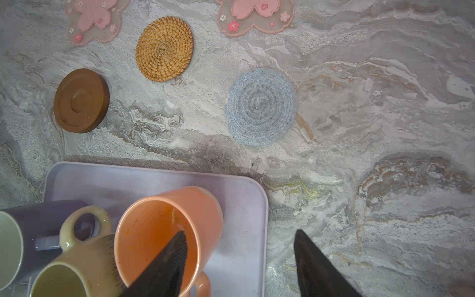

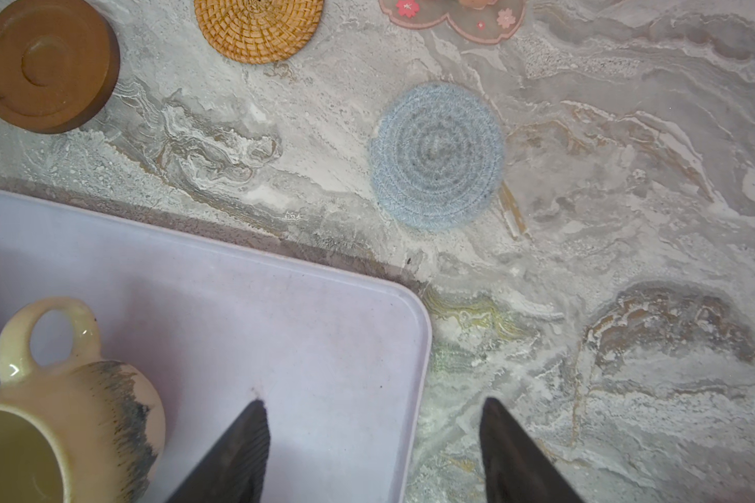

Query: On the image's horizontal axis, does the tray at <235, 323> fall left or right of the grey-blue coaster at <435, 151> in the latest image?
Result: Left
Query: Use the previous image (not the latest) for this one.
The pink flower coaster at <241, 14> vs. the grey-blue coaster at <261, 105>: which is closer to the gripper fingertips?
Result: The grey-blue coaster
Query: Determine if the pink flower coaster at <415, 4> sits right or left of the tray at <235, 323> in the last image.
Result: Right
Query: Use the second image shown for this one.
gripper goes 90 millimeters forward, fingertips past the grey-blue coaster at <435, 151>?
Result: Nope
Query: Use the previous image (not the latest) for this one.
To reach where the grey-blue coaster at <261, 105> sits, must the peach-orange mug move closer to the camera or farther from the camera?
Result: Farther
